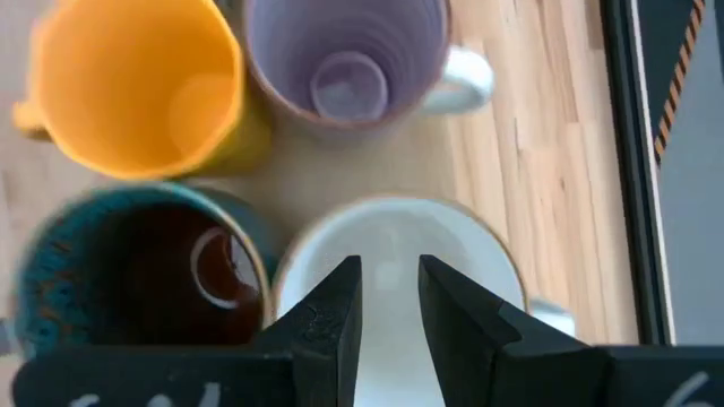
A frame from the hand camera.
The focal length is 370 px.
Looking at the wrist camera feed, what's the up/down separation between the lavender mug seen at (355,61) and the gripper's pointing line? Up by 0.061 m.
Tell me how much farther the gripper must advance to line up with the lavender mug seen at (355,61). Approximately 0.176 m.
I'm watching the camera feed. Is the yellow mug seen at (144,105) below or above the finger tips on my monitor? Above.
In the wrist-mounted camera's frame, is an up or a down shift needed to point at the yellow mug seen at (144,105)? Up.
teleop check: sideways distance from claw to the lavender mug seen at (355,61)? Left by 0.014 m.
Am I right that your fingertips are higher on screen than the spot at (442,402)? Yes.
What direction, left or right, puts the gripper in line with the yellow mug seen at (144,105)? Left.
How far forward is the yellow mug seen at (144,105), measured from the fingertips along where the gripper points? Approximately 0.127 m.
